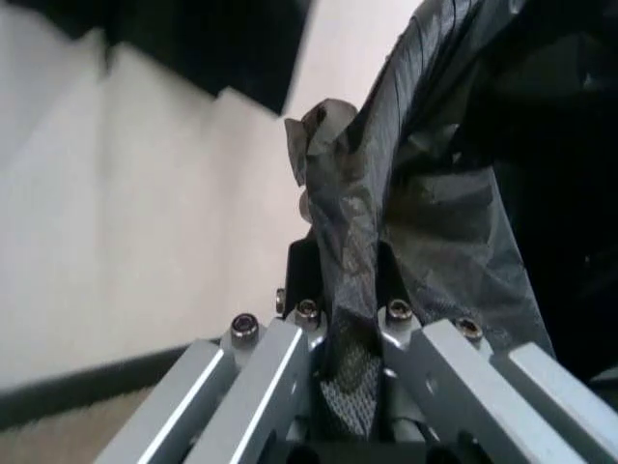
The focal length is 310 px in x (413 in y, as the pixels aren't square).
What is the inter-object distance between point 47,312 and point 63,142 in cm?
17.2

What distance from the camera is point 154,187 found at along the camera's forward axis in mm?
402

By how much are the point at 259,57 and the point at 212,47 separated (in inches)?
2.05

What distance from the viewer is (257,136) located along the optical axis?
1.491ft

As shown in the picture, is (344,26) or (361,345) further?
(344,26)

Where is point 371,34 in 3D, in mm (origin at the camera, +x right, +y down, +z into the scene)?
(100, -235, 485)

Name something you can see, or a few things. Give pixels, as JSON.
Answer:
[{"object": "black film", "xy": [407, 194]}]

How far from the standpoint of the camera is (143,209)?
405 millimetres

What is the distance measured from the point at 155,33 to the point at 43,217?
198mm

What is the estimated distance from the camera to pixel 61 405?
44.3cm

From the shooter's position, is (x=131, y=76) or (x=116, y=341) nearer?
(x=131, y=76)

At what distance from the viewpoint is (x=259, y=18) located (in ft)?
1.07

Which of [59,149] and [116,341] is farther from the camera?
[116,341]

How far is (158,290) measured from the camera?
467 millimetres

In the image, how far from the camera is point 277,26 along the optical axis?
327mm

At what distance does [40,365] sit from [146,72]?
1.062 ft

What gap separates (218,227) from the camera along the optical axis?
0.48 metres

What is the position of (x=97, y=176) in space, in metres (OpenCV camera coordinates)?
(-0.243, -0.051, 0.358)
